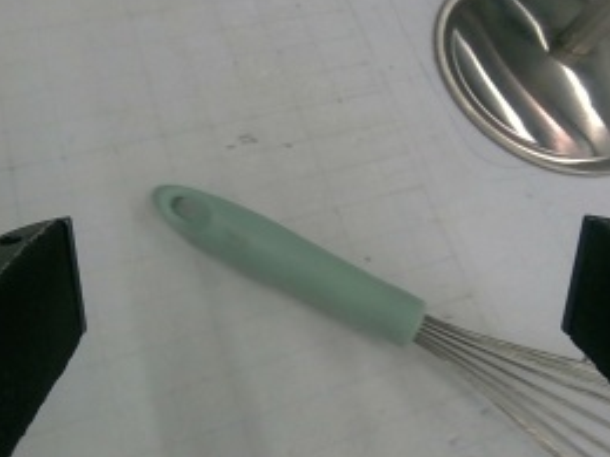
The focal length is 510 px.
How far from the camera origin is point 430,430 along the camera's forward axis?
221 millimetres

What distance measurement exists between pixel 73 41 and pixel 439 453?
26.4 centimetres

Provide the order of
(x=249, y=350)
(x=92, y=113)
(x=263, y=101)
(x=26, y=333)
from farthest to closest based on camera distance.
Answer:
(x=263, y=101) → (x=92, y=113) → (x=249, y=350) → (x=26, y=333)

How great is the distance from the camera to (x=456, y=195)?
26.6 centimetres

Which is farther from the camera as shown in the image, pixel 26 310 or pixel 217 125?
pixel 217 125

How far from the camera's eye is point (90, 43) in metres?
0.257

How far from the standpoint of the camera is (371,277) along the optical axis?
0.720ft

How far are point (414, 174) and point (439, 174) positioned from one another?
14 millimetres

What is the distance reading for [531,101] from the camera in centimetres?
28.7

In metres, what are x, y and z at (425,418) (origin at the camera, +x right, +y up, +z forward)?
(0.051, -0.081, 0.223)

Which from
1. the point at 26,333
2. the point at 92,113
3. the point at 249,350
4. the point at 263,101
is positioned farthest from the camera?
the point at 263,101

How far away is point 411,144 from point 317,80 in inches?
2.39

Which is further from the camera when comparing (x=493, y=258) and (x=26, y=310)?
(x=493, y=258)

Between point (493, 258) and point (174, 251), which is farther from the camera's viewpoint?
point (493, 258)

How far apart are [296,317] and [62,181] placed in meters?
0.125

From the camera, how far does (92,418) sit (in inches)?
7.75

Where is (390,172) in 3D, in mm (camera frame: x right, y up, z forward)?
(43, 29, 264)

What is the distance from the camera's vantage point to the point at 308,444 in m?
0.210

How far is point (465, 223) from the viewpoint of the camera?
0.261 meters

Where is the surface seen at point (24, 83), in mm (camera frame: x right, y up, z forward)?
(-140, 73, 242)

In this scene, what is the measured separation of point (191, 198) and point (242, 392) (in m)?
0.086

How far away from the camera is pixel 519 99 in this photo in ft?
0.943

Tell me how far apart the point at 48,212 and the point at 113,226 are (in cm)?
3.0
